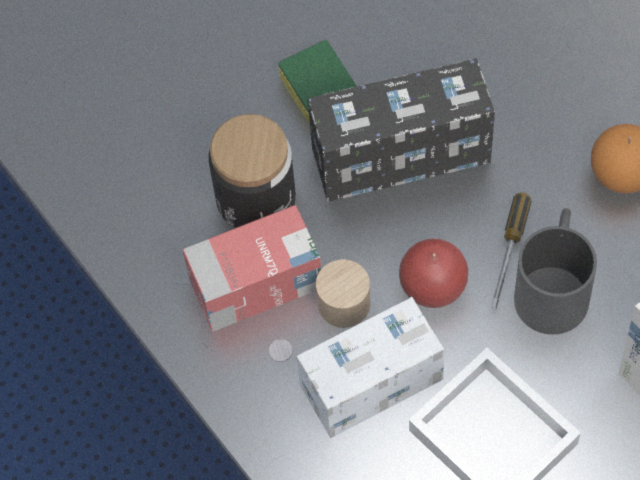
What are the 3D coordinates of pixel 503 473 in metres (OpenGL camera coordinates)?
(0.173, -0.220, -1.884)

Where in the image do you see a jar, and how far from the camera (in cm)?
(251, 169), 191.7 cm

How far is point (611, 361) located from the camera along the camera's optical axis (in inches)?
76.11

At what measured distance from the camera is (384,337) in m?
1.871

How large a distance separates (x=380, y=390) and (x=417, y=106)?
0.934ft

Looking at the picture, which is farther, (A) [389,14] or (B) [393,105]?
(A) [389,14]

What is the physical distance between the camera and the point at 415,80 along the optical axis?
1.960 m

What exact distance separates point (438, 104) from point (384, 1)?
222 mm

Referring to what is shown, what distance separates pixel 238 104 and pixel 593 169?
37.4cm

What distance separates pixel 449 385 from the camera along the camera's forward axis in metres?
1.896

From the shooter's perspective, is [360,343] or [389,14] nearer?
[360,343]

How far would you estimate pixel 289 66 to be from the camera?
2.060 m

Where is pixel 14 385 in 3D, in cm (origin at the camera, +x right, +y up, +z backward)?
(-42.2, -20.1, -275.5)

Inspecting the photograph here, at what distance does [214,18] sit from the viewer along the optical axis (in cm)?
212.5

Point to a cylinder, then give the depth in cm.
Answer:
(343, 293), 192.5 cm

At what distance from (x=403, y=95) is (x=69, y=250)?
1.219ft

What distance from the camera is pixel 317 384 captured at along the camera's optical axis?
1.853 metres

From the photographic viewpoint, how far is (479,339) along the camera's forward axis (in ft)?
6.394
